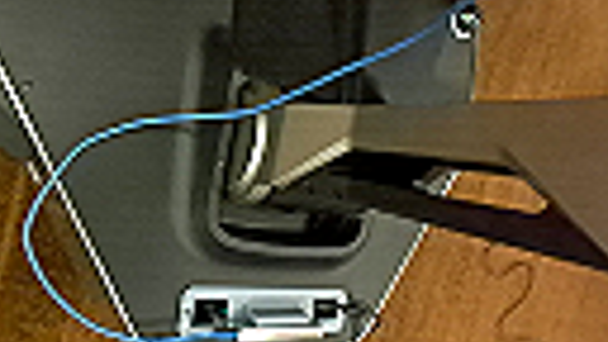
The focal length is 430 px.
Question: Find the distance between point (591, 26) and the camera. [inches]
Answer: about 56.3 inches

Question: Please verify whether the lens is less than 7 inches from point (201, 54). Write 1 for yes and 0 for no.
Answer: 0

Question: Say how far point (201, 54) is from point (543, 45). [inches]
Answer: about 47.0 inches

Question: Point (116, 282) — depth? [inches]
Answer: about 15.4 inches

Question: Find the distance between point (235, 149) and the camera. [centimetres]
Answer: about 41.4 centimetres

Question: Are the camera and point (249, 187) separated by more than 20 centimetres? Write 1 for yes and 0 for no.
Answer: 1

